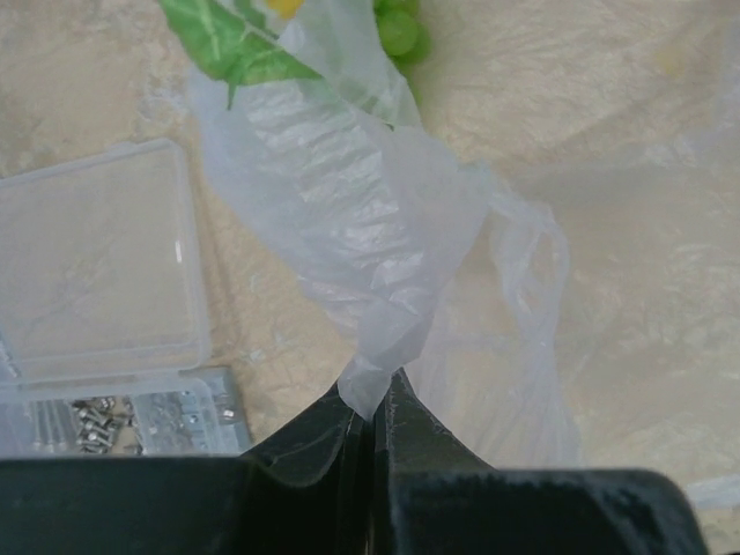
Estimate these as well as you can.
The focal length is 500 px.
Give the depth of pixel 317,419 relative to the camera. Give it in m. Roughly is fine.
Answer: about 0.09m
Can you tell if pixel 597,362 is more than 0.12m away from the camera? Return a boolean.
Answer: true
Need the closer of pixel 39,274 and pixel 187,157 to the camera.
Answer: pixel 187,157
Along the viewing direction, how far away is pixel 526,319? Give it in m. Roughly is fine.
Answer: about 0.25m
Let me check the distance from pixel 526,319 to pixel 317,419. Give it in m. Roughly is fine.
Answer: about 0.18m
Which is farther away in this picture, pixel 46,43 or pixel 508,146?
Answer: pixel 46,43
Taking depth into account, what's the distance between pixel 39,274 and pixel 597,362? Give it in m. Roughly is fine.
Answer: about 0.37m
